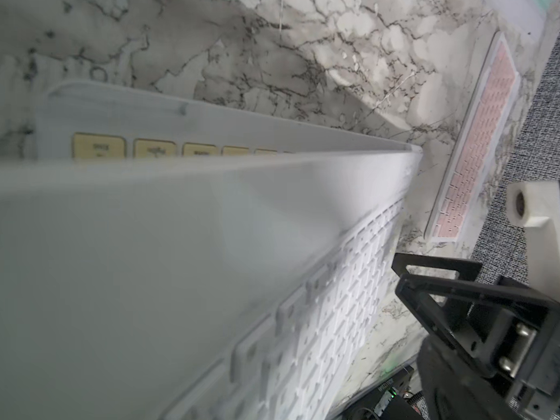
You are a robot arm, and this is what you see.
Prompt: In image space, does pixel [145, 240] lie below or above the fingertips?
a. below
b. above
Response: b.

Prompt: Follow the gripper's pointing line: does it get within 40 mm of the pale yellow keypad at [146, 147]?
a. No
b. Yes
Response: a.

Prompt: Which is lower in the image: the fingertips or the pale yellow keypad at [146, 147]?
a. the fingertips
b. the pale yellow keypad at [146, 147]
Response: a.

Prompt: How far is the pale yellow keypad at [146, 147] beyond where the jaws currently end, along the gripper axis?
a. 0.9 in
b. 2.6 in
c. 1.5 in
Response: c.

